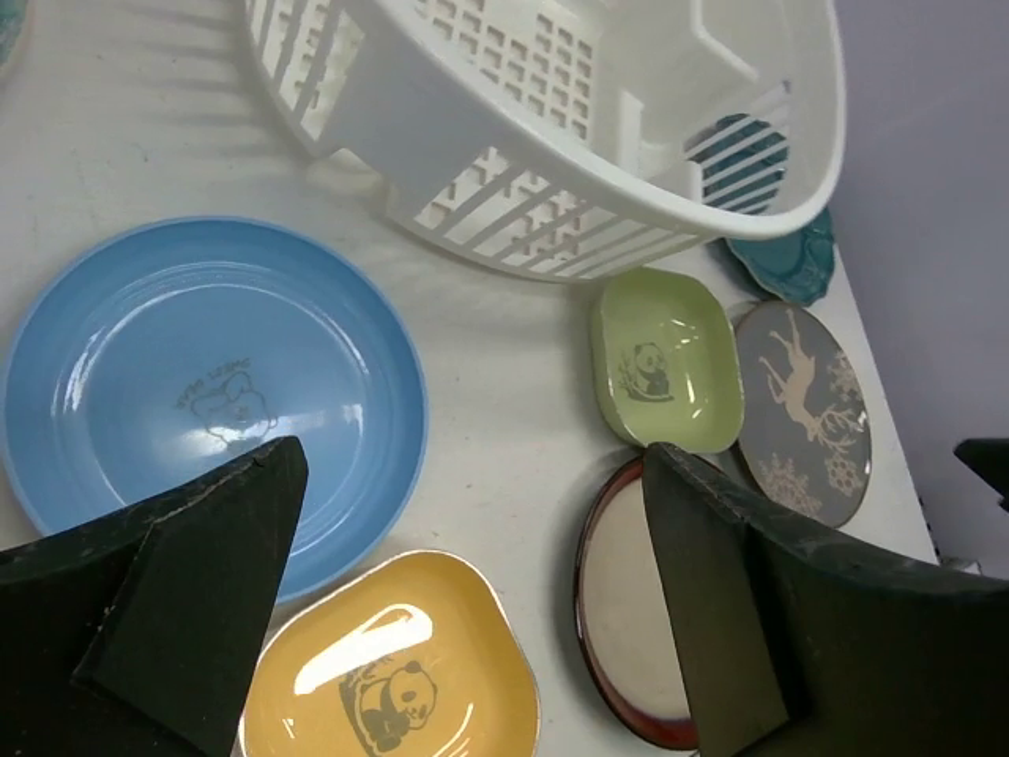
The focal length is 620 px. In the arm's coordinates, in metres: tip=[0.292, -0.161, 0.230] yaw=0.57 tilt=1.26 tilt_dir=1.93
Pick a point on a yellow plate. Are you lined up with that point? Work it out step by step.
Yellow plate: pixel (404, 666)
Going straight down, the gripper lands at: (261, 521)
Gap right in the picture: about 0.085 m
Gap up in the picture: about -0.075 m
Picture right, in the arm's axes = (cos(yaw), sin(yaw)) = (cos(0.57), sin(0.57)) = (0.842, 0.540)
Picture up, in the arm's axes = (-sin(yaw), cos(yaw)) = (-0.540, 0.842)
Move = gap right * picture right + gap up * picture up = 0.085 * (0.842, 0.540) + (-0.075) * (-0.540, 0.842) = (0.112, -0.017) m
New position = tip + move = (0.292, -0.161) + (0.112, -0.017) = (0.404, -0.178) m
Distance to move = sqrt(0.112^2 + (-0.017)^2) = 0.113 m
Lined up (within 0.02 m)? 0.113 >= 0.02, so no
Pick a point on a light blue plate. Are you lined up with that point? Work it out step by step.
Light blue plate: pixel (197, 339)
Going straight down, the gripper lands at: (261, 521)
Gap right in the picture: about -0.044 m
Gap up in the picture: about 0.091 m
Picture right, in the arm's axes = (cos(yaw), sin(yaw)) = (cos(0.57), sin(0.57)) = (0.842, 0.540)
Picture up, in the arm's axes = (-sin(yaw), cos(yaw)) = (-0.540, 0.842)
Move = gap right * picture right + gap up * picture up = -0.044 * (0.842, 0.540) + 0.091 * (-0.540, 0.842) = (-0.086, 0.053) m
New position = tip + move = (0.292, -0.161) + (-0.086, 0.053) = (0.206, -0.108) m
Distance to move = sqrt((-0.086)^2 + 0.053^2) = 0.101 m
Lined up (within 0.02 m)? 0.101 >= 0.02, so no
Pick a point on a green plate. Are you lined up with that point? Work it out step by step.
Green plate: pixel (664, 343)
Going straight down, the gripper lands at: (261, 521)
Gap right in the picture: about 0.302 m
Gap up in the picture: about 0.160 m
Picture right, in the arm's axes = (cos(yaw), sin(yaw)) = (cos(0.57), sin(0.57)) = (0.842, 0.540)
Picture up, in the arm's axes = (-sin(yaw), cos(yaw)) = (-0.540, 0.842)
Move = gap right * picture right + gap up * picture up = 0.302 * (0.842, 0.540) + 0.160 * (-0.540, 0.842) = (0.168, 0.298) m
New position = tip + move = (0.292, -0.161) + (0.168, 0.298) = (0.460, 0.137) m
Distance to move = sqrt(0.168^2 + 0.298^2) = 0.342 m
Lined up (within 0.02 m)? 0.342 >= 0.02, so no
